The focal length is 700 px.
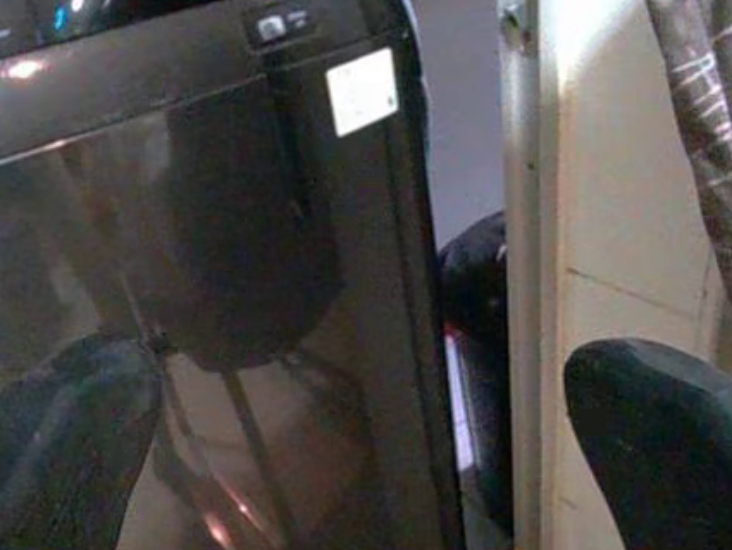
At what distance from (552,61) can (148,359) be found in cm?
50.9

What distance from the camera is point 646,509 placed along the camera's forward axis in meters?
0.085

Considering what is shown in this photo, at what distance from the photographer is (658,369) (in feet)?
0.282

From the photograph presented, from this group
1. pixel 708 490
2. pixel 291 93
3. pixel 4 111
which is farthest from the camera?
pixel 291 93

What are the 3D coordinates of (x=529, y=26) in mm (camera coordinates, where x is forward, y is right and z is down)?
(549, 124, -188)

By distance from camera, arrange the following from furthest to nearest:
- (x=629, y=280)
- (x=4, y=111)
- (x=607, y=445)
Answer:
(x=629, y=280) > (x=4, y=111) > (x=607, y=445)

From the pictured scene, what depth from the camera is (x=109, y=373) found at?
0.082m

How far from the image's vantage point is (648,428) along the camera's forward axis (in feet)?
0.278

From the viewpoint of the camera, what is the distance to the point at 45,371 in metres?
0.081

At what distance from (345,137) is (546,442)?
1.330 feet

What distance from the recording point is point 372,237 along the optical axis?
565mm

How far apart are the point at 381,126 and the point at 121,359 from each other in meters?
0.474

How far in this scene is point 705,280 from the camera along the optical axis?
1.617ft

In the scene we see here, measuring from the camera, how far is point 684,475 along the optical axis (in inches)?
3.08

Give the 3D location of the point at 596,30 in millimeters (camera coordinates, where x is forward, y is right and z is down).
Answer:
(506, 161, -170)

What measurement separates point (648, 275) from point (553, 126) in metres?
0.137

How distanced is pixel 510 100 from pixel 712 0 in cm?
31.3

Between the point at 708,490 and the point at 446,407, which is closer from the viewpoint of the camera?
the point at 708,490

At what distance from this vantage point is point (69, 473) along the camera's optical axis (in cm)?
6.9

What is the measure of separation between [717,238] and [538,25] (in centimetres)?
28.0

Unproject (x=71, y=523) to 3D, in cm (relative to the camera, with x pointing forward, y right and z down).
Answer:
(6.9, -3.1, 2.6)

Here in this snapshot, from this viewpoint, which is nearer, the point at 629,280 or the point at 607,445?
the point at 607,445

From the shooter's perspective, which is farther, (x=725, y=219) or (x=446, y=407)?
(x=446, y=407)
